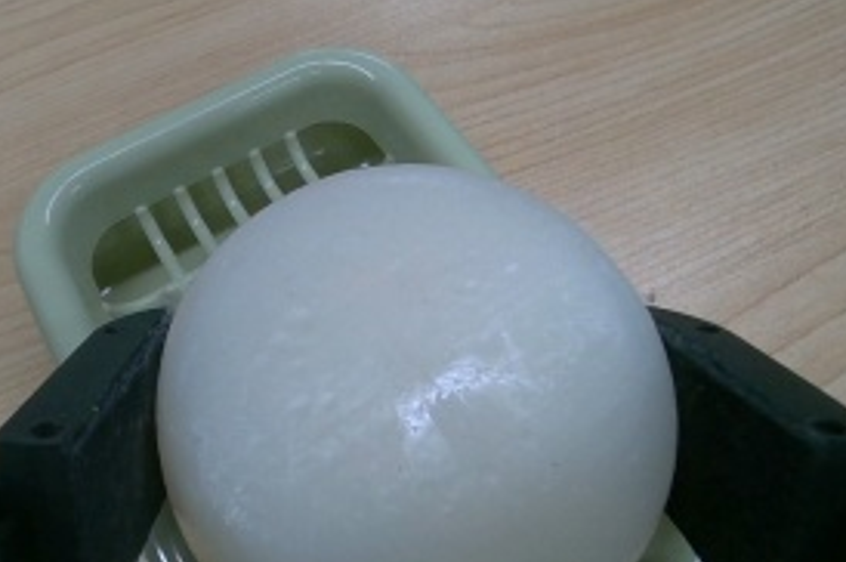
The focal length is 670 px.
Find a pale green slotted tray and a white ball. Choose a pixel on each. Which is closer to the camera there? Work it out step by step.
Pale green slotted tray: pixel (140, 205), depth ≈ 13.4 cm
White ball: pixel (418, 396), depth ≈ 6.9 cm
Compare the depths: 6.9 < 13.4
Answer: white ball
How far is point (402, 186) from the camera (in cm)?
8.4
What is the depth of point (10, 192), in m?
0.162
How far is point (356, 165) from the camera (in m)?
0.150
